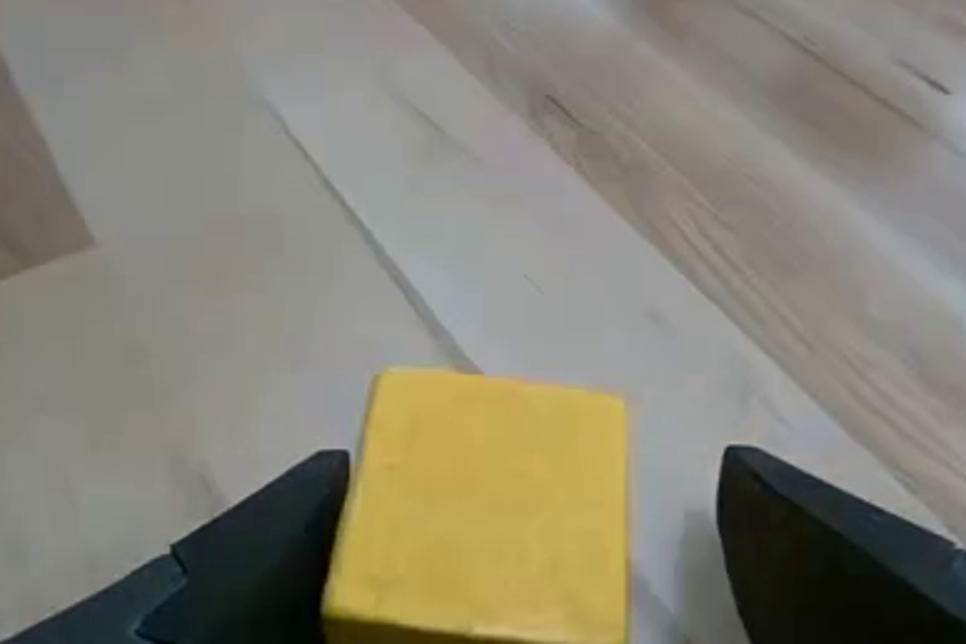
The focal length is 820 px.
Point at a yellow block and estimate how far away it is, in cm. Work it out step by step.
Pixel: (483, 530)
Edge pixels: (337, 528), (629, 569)
Apparent span = √((629 - 337)² + (569 - 528)²) = 295 px
Real span ≈ 3.0 cm
Depth = focal length · real span / apparent span = 820 · 3.0 / 295 = 8.3 cm
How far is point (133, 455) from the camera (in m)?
0.123
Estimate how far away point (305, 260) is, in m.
0.149
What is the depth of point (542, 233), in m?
0.155
